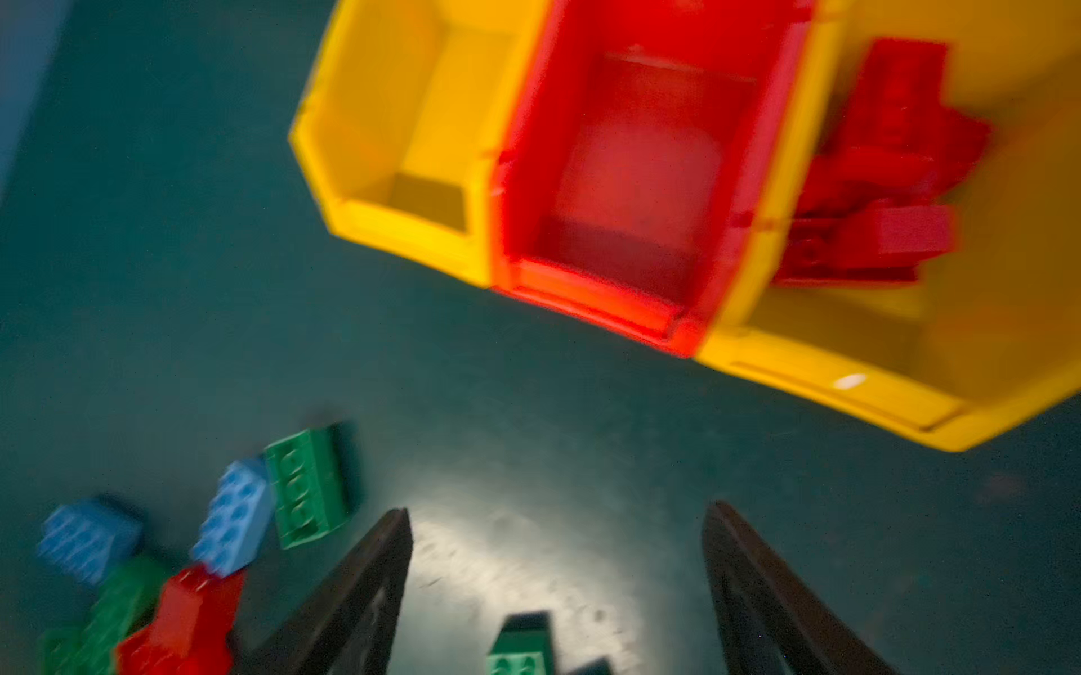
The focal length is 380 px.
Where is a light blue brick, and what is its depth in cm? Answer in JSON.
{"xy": [242, 507], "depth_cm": 26.2}
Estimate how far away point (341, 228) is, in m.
0.243
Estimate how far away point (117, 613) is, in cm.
27.6
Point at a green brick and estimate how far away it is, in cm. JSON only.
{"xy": [302, 462], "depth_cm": 25.3}
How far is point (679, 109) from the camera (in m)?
0.239
